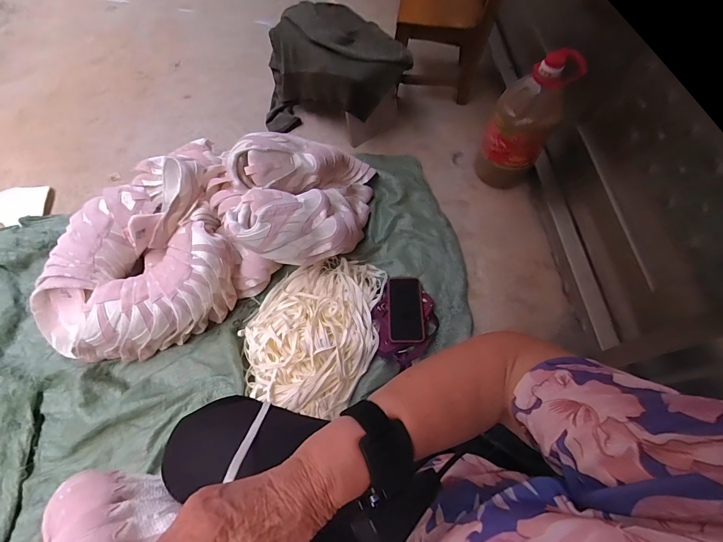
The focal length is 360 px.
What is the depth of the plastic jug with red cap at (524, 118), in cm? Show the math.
Edges: (568, 48), (485, 183)
Actual span: about 41.7 cm
Span in the image = sqrt((568 - 485)^2 + (183 - 48)^2) = 158 px
Depth = focal length * actual span / span in the image = 360 * 41.7 / 158 = 95.0 cm
